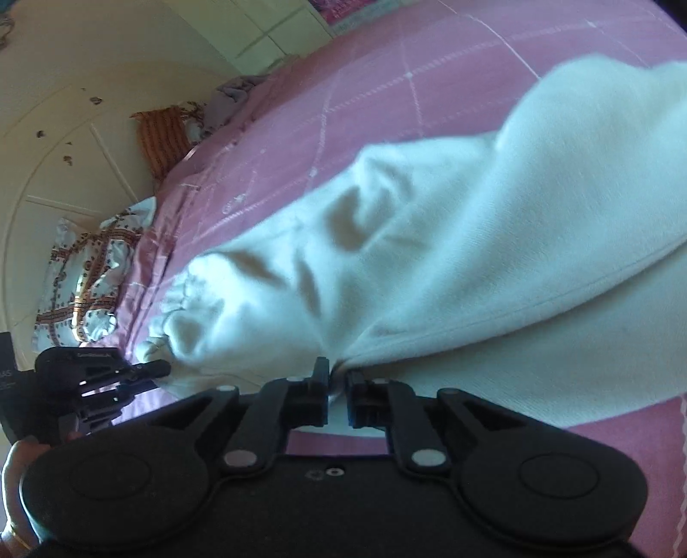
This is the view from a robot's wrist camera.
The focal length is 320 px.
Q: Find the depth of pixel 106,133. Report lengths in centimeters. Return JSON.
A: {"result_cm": 79.0}
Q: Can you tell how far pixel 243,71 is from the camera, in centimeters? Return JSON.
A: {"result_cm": 148.9}
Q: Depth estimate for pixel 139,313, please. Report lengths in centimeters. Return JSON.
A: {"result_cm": 54.9}
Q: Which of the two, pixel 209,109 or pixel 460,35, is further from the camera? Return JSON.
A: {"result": "pixel 209,109"}
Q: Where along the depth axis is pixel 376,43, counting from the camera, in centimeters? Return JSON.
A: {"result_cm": 63.6}
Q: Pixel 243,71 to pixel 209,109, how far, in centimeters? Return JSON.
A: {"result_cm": 76.0}
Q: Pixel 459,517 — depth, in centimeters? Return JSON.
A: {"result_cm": 4.1}
